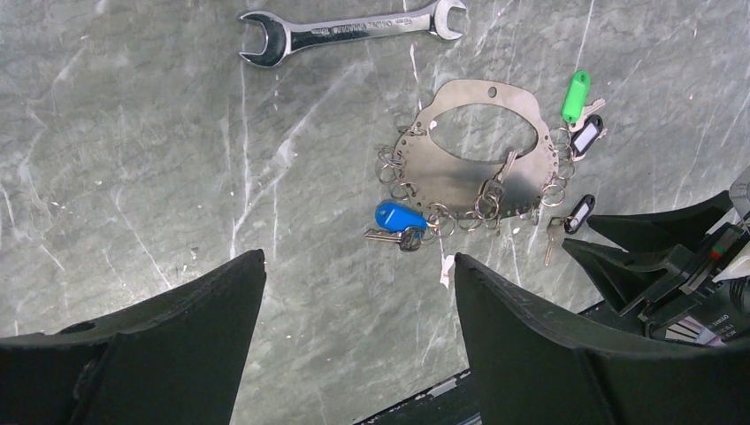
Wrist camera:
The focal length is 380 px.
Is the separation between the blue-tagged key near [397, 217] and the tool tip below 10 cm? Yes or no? no
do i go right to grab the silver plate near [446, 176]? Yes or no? yes
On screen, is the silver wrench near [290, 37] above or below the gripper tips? above
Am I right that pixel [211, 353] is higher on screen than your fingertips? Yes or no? no
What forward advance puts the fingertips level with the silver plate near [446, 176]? 15.2 cm
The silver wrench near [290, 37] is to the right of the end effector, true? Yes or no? no
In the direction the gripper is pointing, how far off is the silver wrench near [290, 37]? 17.1 cm
